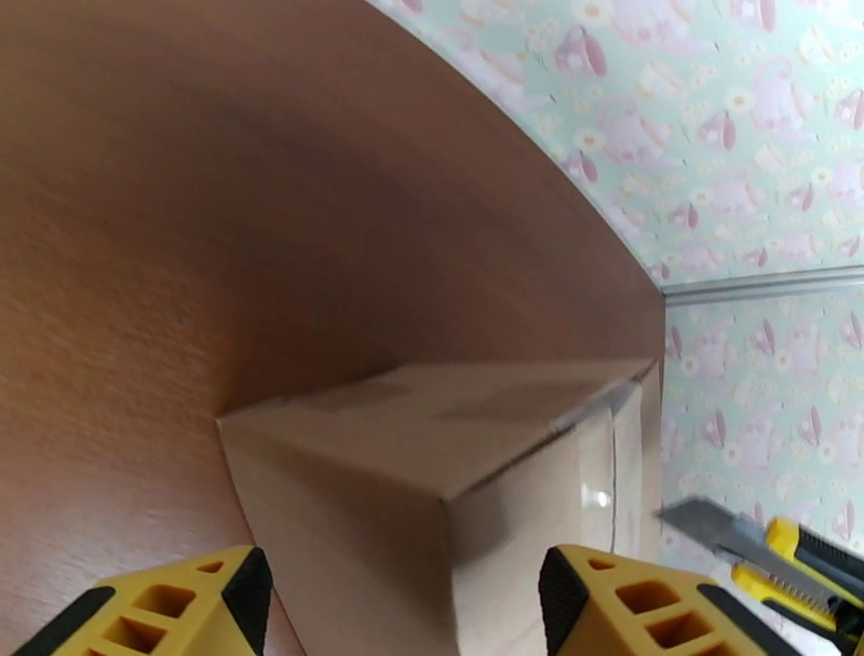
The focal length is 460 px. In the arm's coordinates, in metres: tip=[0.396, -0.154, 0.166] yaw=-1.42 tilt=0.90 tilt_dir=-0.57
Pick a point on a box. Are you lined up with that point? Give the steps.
Box: at (409, 495)
Where the gripper would land if it went straight down: (419, 563)
Gap right in the image ~ 0.000 m
Gap up in the image ~ 0.015 m
Image right, in the arm's axes = (cos(yaw), sin(yaw)) = (cos(-1.42), sin(-1.42)) = (0.150, -0.989)
Image up, in the arm's axes = (-sin(yaw), cos(yaw)) = (0.989, 0.150)
Move = gap right * image right + gap up * image up = 0.000 * (0.150, -0.989) + 0.015 * (0.989, 0.150) = (0.015, 0.002) m
Goal = tip + move = (0.396, -0.154) + (0.015, 0.002) = (0.411, -0.152) m
Distance to move = sqrt(0.015**2 + 0.002**2) = 0.015 m
Lined up (within 0.02 m)? 0.015 < 0.02, so yes
